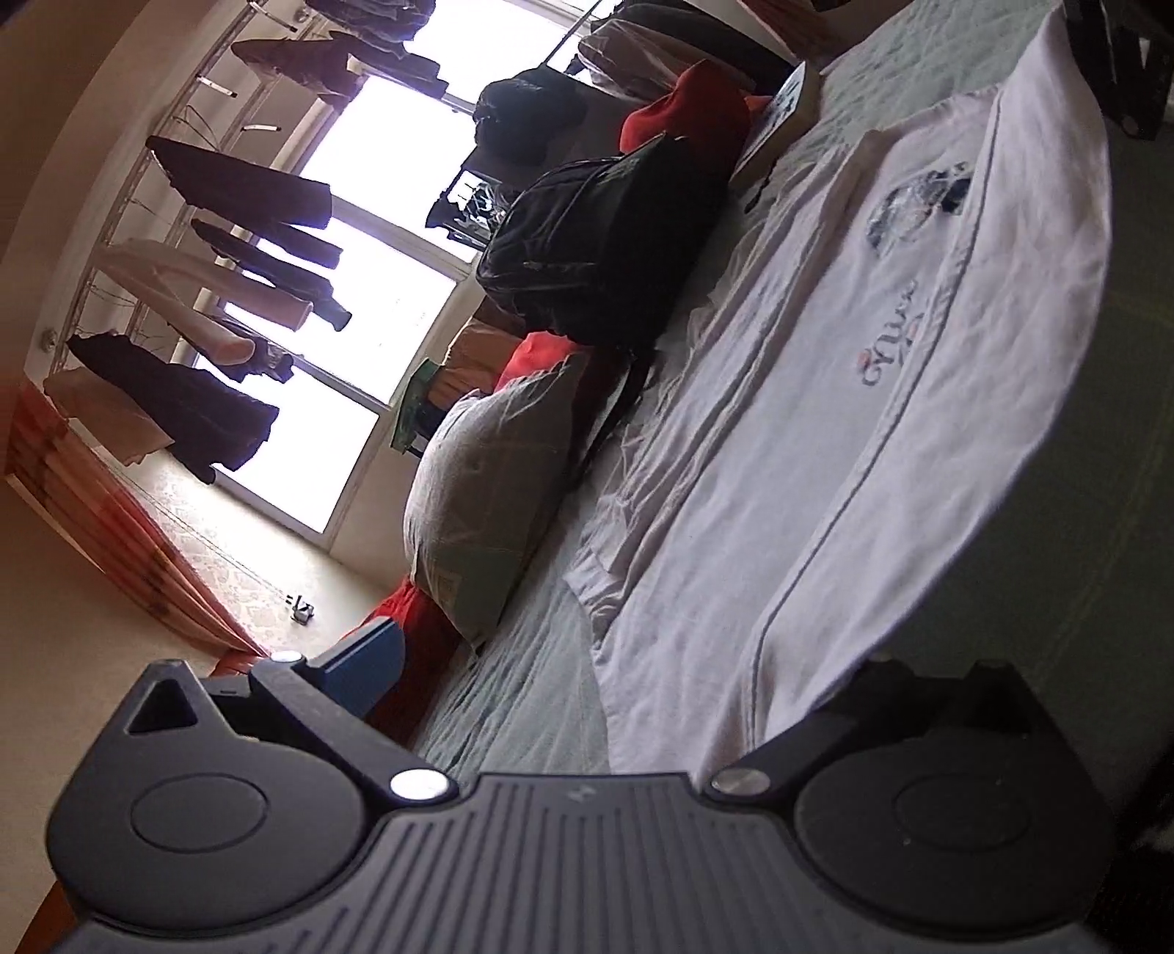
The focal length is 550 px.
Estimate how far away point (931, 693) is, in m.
0.08
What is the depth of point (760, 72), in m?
1.50
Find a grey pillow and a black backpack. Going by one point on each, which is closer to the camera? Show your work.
Grey pillow: pixel (486, 485), depth: about 78.8 cm
Black backpack: pixel (593, 253), depth: about 65.3 cm
Comparison: 65.3 < 78.8
Answer: black backpack
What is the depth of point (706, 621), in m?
0.26
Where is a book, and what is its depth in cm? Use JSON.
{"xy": [792, 111], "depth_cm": 56.9}
